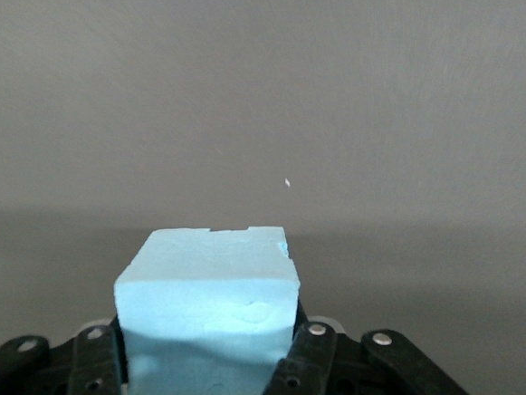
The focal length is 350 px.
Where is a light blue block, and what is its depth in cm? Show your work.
Position in the image: (206, 299)
Edge pixels: (117, 311), (295, 311)
Apparent size = 295 - 117 = 178 px
Real size: about 5.9 cm
Depth = focal length * real size / apparent size = 350 * 5.9 / 178 = 11.6 cm
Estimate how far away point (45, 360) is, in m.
0.106
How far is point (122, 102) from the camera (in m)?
0.256
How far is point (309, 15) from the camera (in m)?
0.247
